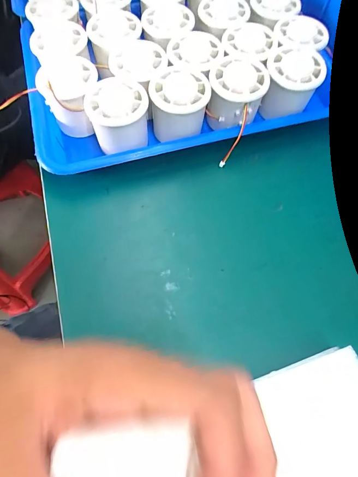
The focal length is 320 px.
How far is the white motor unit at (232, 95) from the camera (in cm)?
32.0
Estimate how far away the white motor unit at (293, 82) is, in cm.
33.2
